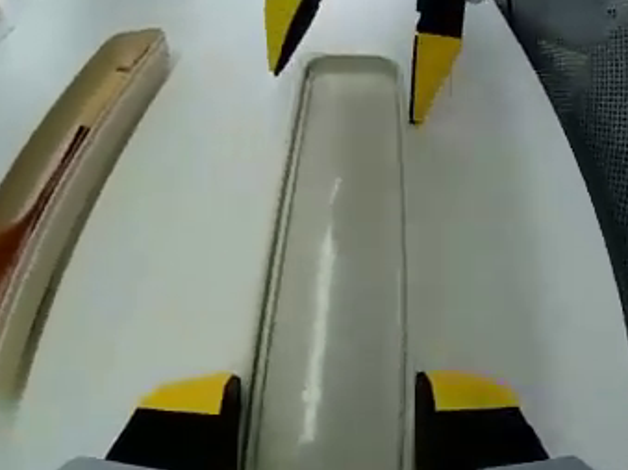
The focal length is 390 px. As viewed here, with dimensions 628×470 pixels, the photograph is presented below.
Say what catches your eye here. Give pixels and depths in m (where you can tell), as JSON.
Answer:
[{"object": "long translucent lid", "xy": [328, 285], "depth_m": 0.144}, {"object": "brown wooden spoon", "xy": [0, 267]}]

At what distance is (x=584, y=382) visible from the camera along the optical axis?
116 mm

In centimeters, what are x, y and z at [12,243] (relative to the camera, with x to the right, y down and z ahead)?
(-14.7, 0.8, 14.9)

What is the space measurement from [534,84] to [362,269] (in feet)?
0.563

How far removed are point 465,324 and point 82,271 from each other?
0.162 meters

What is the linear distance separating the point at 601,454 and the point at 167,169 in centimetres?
22.8

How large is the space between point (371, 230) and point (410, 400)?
6.9cm

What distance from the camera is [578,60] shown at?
0.676 ft

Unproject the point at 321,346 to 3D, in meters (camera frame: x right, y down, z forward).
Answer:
(0.002, 0.038, 0.130)

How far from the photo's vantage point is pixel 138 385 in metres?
0.129

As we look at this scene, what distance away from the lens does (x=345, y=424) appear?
0.115m

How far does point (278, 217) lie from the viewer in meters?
0.165

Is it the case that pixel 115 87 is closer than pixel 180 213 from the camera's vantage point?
No

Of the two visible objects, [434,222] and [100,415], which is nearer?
[100,415]

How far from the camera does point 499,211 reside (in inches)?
6.27

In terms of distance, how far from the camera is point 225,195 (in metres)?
0.173

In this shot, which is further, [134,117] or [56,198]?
[134,117]

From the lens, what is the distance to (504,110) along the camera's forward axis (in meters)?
0.194
